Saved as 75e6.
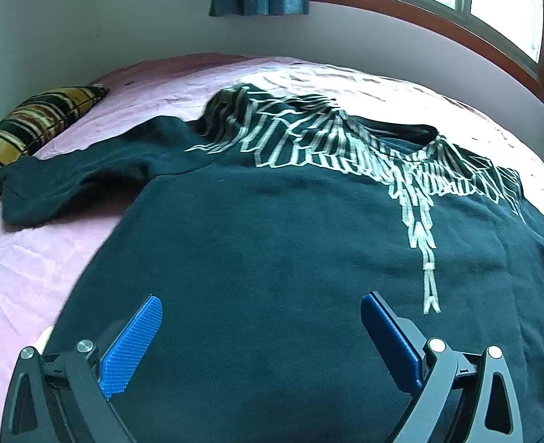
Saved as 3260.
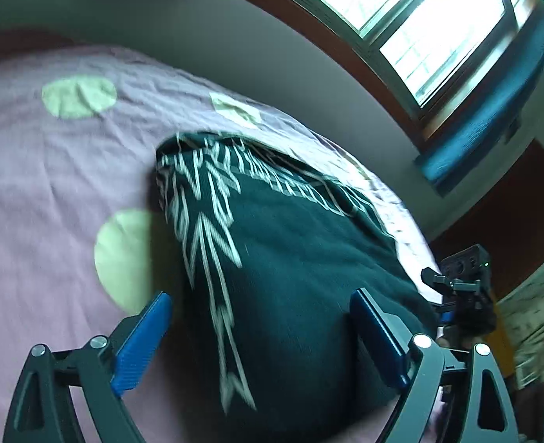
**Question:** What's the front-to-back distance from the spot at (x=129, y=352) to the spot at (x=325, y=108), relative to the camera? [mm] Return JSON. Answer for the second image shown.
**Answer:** {"estimate_mm": 626}

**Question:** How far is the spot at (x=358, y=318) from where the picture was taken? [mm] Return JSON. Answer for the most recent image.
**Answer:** {"estimate_mm": 107}

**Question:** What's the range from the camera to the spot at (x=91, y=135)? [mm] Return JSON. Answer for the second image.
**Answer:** {"estimate_mm": 183}

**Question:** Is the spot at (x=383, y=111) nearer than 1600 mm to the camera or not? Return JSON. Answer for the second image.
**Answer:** {"estimate": true}

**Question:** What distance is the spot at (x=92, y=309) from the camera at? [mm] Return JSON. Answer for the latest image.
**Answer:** {"estimate_mm": 112}

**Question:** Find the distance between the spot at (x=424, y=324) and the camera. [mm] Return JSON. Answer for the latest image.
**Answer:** {"estimate_mm": 147}

